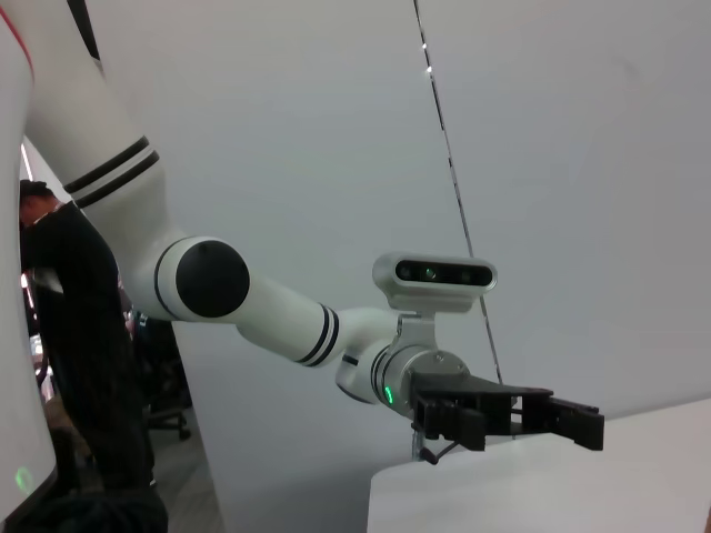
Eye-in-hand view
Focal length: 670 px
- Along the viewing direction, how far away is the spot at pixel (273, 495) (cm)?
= 90.0
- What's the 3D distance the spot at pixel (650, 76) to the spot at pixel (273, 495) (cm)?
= 71.3
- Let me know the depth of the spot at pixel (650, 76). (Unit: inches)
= 32.2
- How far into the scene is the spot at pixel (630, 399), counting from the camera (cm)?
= 86.4
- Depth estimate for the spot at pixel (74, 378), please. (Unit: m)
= 2.729
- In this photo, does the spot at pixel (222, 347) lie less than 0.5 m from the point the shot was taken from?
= no
